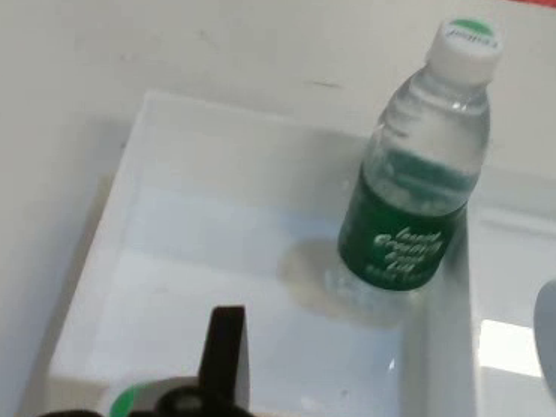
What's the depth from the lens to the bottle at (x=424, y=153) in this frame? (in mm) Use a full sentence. The bottle at (x=424, y=153) is at a depth of 449mm.
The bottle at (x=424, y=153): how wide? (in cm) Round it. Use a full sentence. Measured across, the bottle at (x=424, y=153) comes to 6cm.
